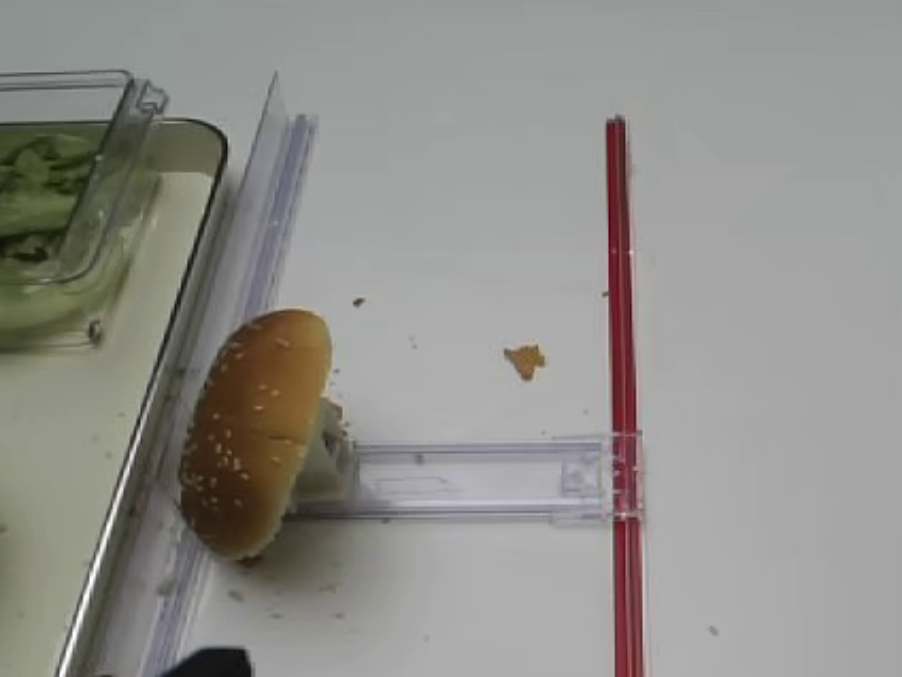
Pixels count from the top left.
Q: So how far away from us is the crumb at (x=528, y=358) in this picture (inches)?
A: About 17.5 inches from the camera.
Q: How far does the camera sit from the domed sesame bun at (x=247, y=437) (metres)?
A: Estimated at 0.325 metres.
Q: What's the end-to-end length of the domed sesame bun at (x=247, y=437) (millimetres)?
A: I'd guess 84 millimetres.
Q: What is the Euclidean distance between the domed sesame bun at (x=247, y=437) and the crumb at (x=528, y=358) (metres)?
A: About 0.148 metres apart.
